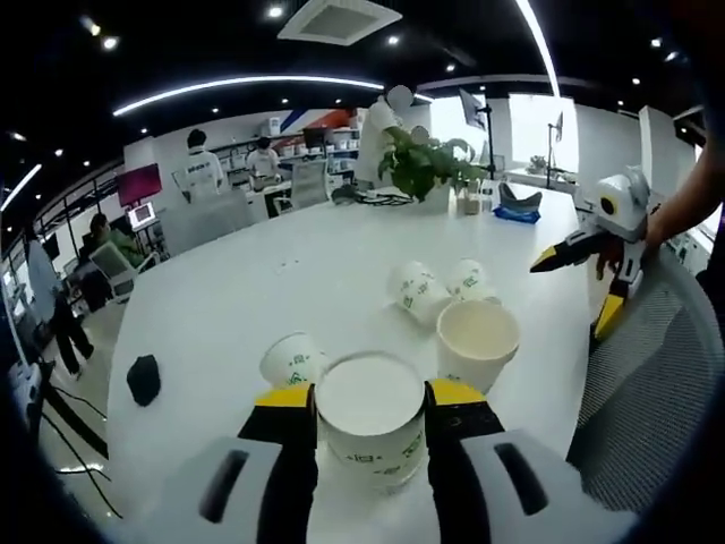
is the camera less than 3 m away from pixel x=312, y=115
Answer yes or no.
no
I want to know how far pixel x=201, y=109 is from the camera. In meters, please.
2.951 m
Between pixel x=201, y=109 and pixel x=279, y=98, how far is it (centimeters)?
176.9 cm
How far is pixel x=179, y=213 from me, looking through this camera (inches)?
31.0 in
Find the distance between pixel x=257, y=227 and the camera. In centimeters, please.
96.1 cm
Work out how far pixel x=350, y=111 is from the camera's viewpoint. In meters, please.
5.558 m
